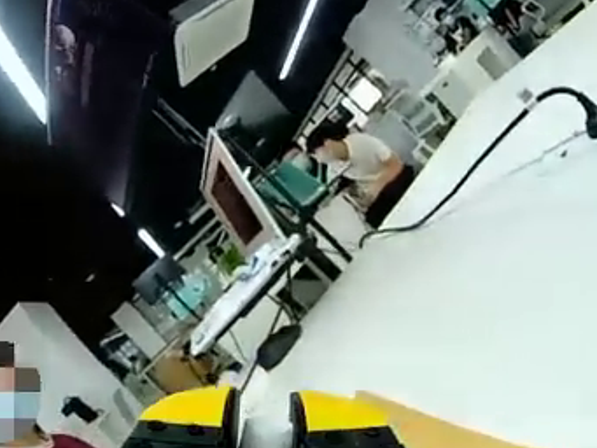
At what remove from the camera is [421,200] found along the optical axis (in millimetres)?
653

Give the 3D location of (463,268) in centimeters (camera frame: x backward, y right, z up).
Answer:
(-33.2, 16.0, -4.3)

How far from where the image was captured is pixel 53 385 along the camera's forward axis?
3.306 m

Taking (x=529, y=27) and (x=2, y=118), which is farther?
(x=529, y=27)

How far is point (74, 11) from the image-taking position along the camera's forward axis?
0.540 metres

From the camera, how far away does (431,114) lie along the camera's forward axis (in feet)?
11.096

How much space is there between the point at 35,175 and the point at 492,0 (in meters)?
4.620

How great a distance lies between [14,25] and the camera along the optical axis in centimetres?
153.9

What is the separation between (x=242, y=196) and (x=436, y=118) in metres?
3.222

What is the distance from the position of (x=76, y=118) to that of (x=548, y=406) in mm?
982

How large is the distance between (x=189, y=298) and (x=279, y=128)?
9.391ft

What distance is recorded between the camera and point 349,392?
317mm

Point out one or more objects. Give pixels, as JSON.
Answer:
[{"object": "plug", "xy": [596, 121]}]

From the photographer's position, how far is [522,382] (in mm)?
164

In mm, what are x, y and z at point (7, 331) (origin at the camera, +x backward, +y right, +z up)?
(-3380, -3545, -1358)

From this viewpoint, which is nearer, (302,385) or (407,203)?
(302,385)

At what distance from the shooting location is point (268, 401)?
44.6 centimetres

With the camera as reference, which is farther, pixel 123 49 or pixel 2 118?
pixel 2 118
